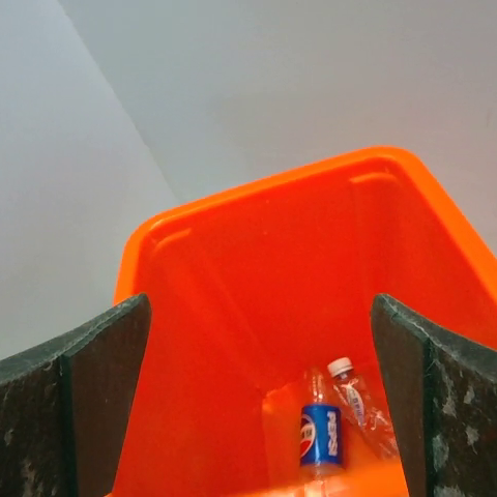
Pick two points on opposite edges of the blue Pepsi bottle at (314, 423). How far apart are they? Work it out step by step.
Real size ≈ 5.2 cm
Edges: (300, 423), (340, 423)
Apparent size = 340 - 300 = 40 px
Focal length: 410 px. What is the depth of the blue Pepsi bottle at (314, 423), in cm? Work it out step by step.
Distance from the camera = focal length * real size / apparent size = 410 * 5.2 / 40 = 53.3 cm
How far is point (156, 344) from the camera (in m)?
0.369
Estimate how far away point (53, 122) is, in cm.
70.1
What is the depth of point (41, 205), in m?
0.711
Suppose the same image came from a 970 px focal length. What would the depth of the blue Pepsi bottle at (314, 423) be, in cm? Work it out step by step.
Distance from the camera = focal length * real size / apparent size = 970 * 5.2 / 40 = 126.1 cm
